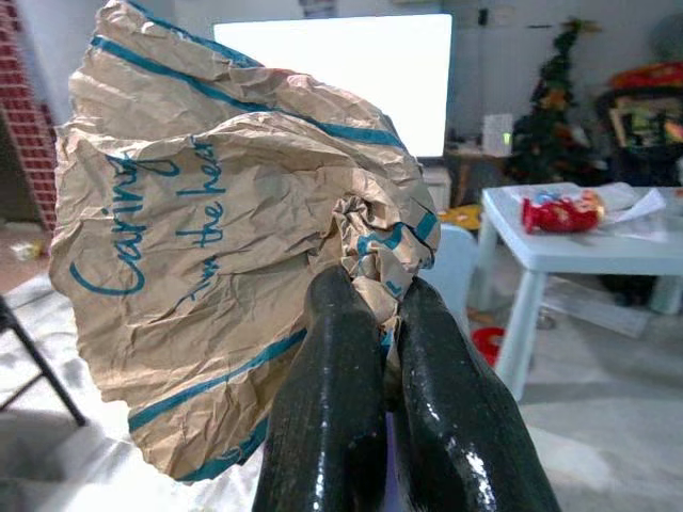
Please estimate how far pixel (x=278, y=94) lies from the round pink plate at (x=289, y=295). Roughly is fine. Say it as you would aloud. round pink plate not visible
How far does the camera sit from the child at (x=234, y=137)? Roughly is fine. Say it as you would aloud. child not visible
Point to a crumpled brown paper bag. (x=224, y=204)
